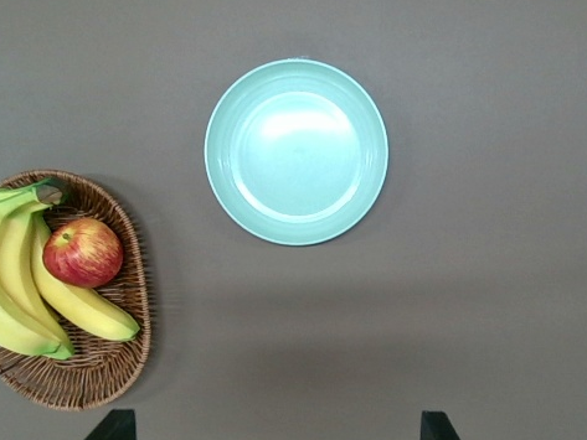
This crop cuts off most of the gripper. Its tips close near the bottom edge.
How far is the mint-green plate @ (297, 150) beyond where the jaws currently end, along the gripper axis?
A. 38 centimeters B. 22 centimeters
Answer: A
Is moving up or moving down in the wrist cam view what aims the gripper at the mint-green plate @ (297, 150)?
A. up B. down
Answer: A
